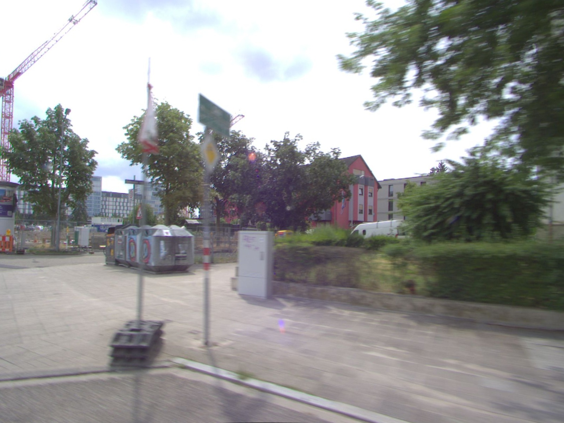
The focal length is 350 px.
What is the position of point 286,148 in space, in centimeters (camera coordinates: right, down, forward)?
(28, -402, 2304)

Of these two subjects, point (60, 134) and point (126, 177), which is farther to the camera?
point (60, 134)

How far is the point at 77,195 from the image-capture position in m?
23.6

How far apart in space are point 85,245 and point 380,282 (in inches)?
912

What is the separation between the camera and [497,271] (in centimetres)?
621

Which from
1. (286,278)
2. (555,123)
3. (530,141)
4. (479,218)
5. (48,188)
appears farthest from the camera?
(48,188)

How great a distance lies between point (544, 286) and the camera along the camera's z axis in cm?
595

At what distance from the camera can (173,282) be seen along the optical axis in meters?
9.34

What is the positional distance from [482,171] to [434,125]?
4.71 metres

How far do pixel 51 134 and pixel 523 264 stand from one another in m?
24.7

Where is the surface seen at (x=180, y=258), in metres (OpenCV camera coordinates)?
(-3.53, 1.58, 11.74)

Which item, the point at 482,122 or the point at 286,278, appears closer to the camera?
the point at 482,122

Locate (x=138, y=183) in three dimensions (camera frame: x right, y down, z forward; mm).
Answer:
(-7173, -1337, 16932)

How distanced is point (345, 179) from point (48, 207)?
64.4ft

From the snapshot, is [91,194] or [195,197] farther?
[91,194]

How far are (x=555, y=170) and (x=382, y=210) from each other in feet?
237

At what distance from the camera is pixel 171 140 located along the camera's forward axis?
1584 cm

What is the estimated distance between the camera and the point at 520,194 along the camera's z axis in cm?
933

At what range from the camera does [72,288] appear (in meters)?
8.17

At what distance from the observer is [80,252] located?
22.0 metres

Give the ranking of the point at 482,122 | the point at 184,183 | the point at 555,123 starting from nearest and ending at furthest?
the point at 555,123
the point at 482,122
the point at 184,183

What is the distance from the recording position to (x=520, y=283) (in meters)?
6.04

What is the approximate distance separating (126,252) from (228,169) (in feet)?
59.5
